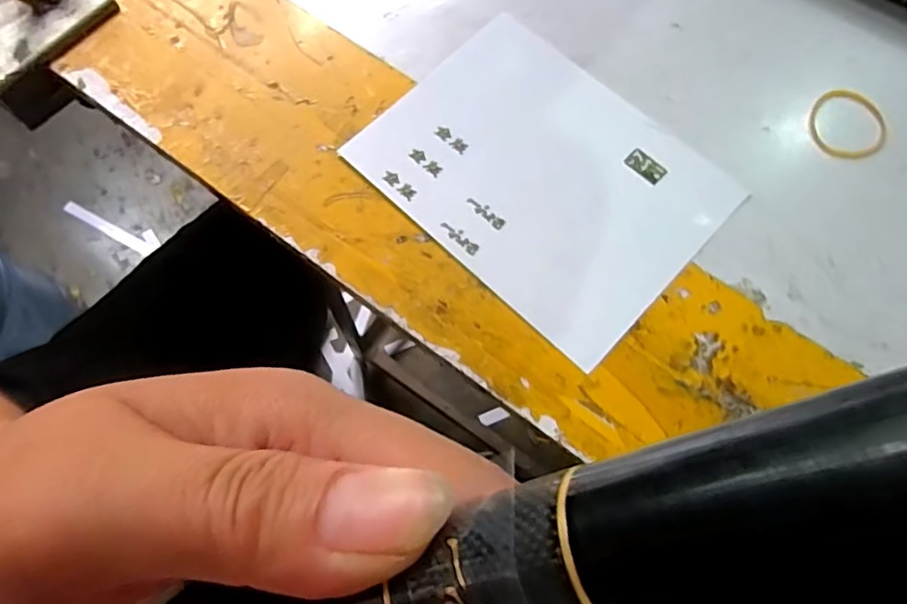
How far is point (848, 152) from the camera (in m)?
0.30
